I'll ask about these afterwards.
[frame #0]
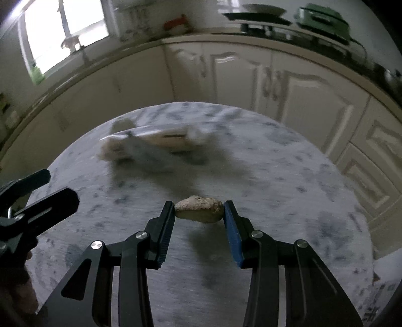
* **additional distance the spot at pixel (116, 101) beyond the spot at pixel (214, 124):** 689 millimeters.
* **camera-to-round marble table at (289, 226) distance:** 112 millimeters.
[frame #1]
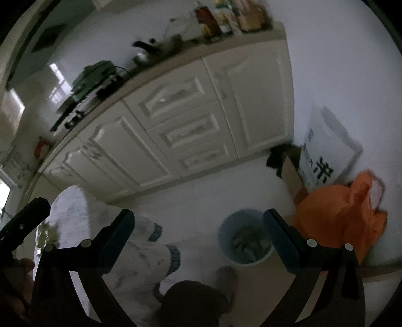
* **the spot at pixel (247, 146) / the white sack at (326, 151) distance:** 546 millimeters.
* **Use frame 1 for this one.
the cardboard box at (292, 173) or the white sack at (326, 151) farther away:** The cardboard box.
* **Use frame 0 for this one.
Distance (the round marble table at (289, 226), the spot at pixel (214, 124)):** 160 millimeters.
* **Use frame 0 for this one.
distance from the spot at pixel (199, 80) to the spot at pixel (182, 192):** 897 millimeters.
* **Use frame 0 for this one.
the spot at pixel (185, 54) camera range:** 778 millimeters.
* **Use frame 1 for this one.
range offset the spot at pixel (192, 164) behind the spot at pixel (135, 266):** 749 millimeters.
